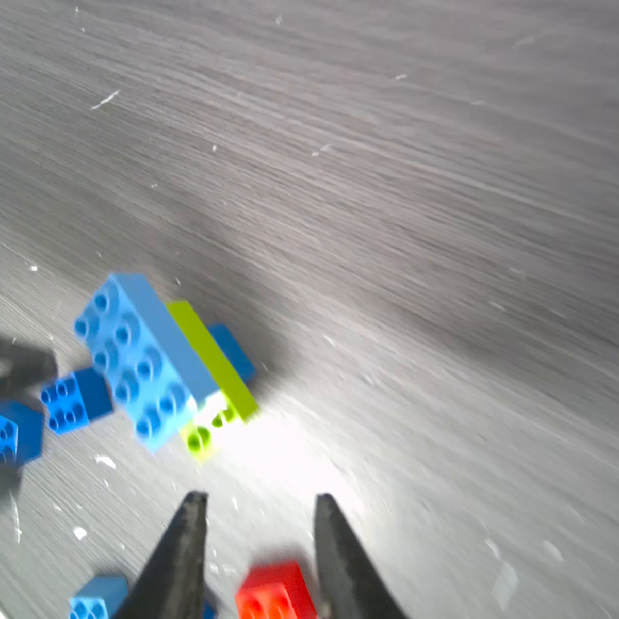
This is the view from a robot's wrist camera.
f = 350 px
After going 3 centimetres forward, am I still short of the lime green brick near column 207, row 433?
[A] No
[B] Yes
[B]
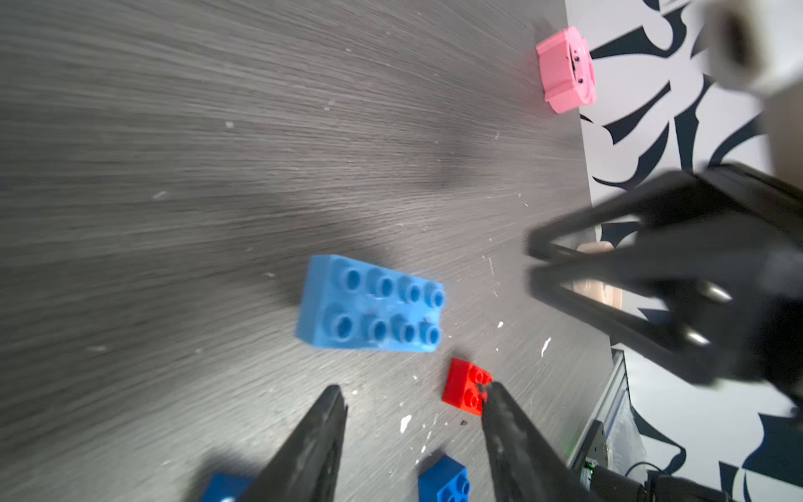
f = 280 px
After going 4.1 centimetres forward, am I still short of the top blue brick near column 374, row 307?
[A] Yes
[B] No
[B]
